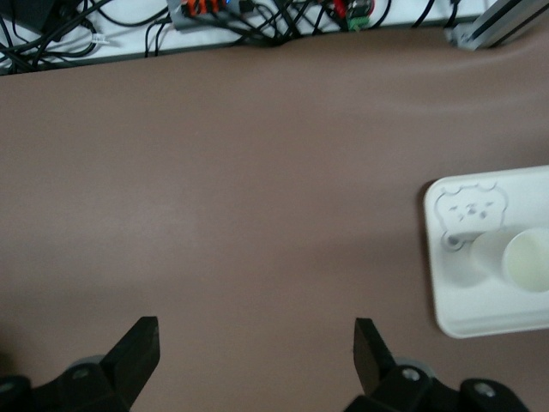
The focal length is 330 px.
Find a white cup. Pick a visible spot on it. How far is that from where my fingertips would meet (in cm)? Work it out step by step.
Where the fingertips would meet: at (256, 335), depth ≈ 16.4 cm
White cup: at (513, 255), depth ≈ 38.4 cm
Ahead = object depth - fingertip depth = 38.4 - 16.4 = 22.0 cm
Right of the fingertips ≈ 28.5 cm
Down from the fingertips ≈ -0.9 cm
Straight-line distance = √(ahead² + right² + down²) = √(22.0² + 28.5² + (-0.9)²) = 36.0 cm
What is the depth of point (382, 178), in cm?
46.3
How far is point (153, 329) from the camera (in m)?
0.14
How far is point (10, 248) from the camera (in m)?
0.46
